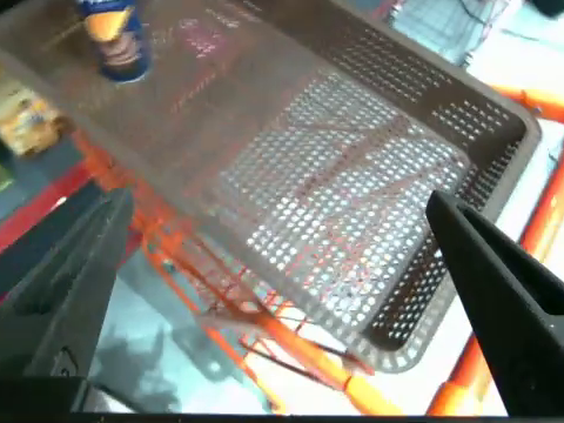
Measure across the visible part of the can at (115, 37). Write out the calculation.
True size ≈ 5.1 cm
Edge pixels: (96, 43), (141, 30)
Apparent size = √((141 - 96)² + (43 - 30)²) = 47 px
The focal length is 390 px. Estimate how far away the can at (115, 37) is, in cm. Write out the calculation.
Distance from the camera = focal length × true size / apparent size = 390 × 5.1 / 47 = 42.3 cm
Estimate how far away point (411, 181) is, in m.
0.463
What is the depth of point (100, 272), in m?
0.094
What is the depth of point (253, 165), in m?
0.452
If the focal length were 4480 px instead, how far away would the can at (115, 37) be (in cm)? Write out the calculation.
Distance from the camera = focal length × true size / apparent size = 4480 × 5.1 / 47 = 486.1 cm
